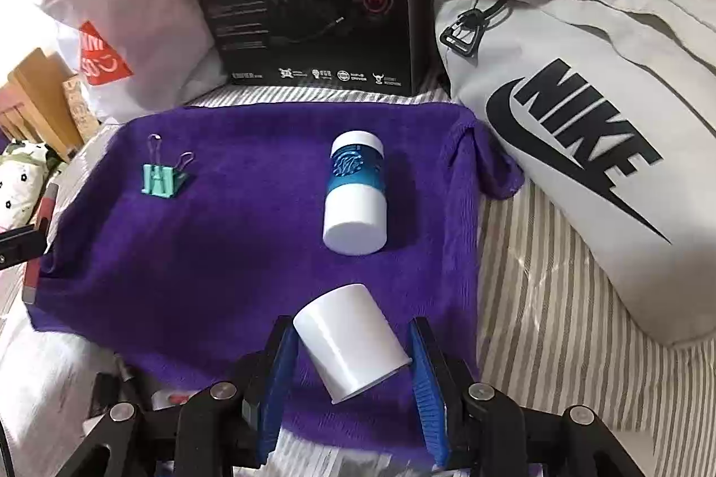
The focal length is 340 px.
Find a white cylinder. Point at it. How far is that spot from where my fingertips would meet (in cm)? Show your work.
Where the fingertips would meet: at (355, 334), depth ~ 12.9 cm
White cylinder: at (352, 346), depth ~ 10.1 cm
Ahead = object depth - fingertip depth = 10.1 - 12.9 = -2.8 cm
Right of the fingertips ~ -0.1 cm
Down from the fingertips ~ -0.4 cm
Total distance = sqrt(ahead**2 + right**2 + down**2) = sqrt((-2.8)**2 + (-0.1)**2 + (-0.4)**2) = 2.8 cm
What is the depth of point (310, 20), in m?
0.253
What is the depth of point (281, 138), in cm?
26.3
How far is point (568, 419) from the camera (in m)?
0.061
